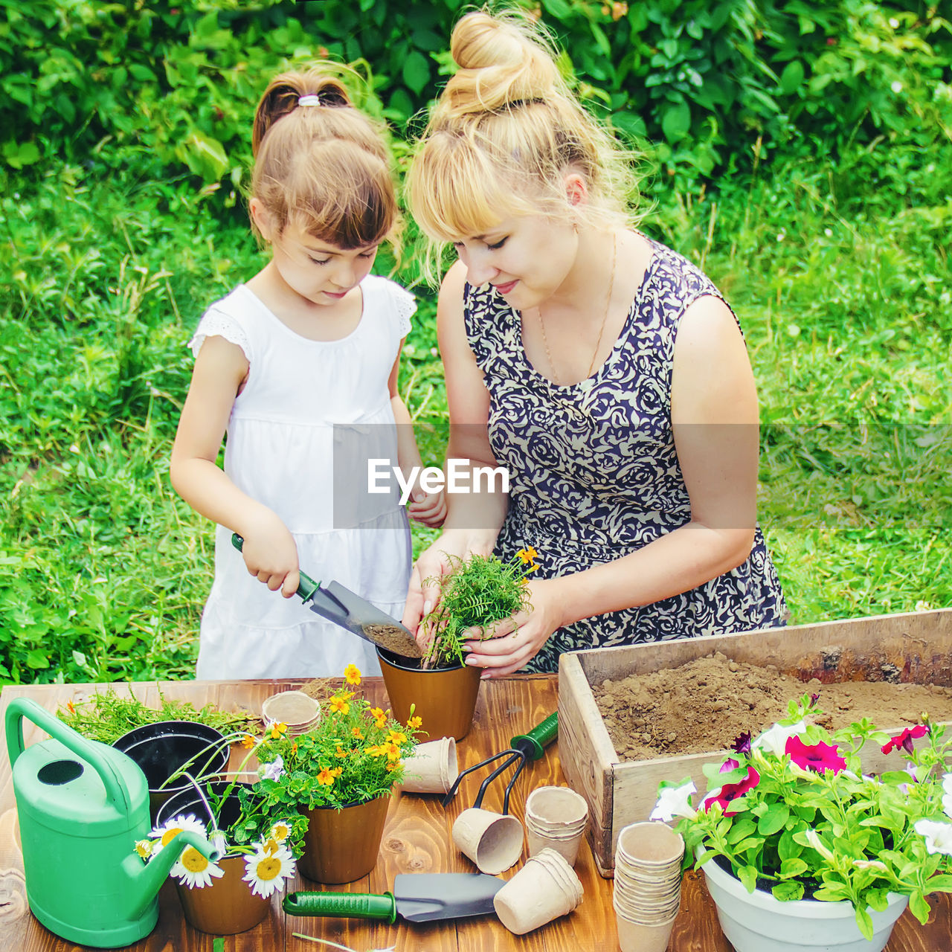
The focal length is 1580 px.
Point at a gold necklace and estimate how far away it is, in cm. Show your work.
Position in the image: (599, 330)
Edge pixels: (553, 381), (616, 235)
Apparent span = sqrt((616 - 553)^2 + (381 - 235)^2) = 159 px
Physical span: about 23.1 cm
Distance from the camera = focal length * physical span / apparent span = 1580 * 23.1 / 159 = 229.5 cm
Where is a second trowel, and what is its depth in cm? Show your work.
Position in the image: (405, 898)
Edge pixels: (284, 907), (505, 884)
Apparent span = sqrt((505 - 284)^2 + (907 - 884)^2) = 222 px
Physical span: about 24.2 cm
Distance from the camera = focal length * physical span / apparent span = 1580 * 24.2 / 222 = 172.2 cm
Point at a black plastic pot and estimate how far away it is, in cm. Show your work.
Position in the image: (173, 755)
Edge pixels: (117, 750), (230, 747)
Apparent span = sqrt((230 - 117)^2 + (750 - 747)^2) = 113 px
Physical span: about 12.7 cm
Distance from the camera = focal length * physical span / apparent span = 1580 * 12.7 / 113 = 177.6 cm
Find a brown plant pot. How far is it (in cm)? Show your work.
Position in the image: (431, 694)
Edge pixels: (380, 666), (472, 715)
Apparent span = sqrt((472 - 380)^2 + (715 - 666)^2) = 104 px
Physical span: about 12.8 cm
Distance from the camera = focal length * physical span / apparent span = 1580 * 12.8 / 104 = 194.5 cm
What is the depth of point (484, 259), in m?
2.096
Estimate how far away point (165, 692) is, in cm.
208.0
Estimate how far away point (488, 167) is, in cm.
204.2
